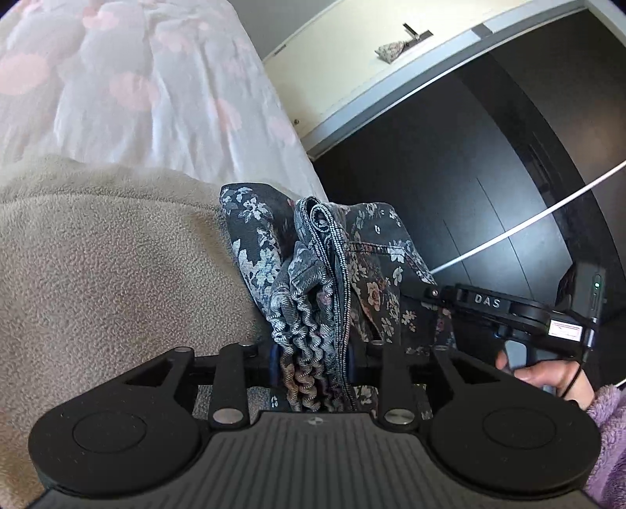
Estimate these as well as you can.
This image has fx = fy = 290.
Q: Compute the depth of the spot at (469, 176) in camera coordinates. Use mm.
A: 1141 millimetres
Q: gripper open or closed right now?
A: open, jaws apart
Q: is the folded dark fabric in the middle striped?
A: no, it has a floral print
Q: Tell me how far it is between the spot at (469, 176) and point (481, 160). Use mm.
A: 96 millimetres
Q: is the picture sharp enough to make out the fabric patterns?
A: Yes, it's clear enough to see the patterns on the fabric.
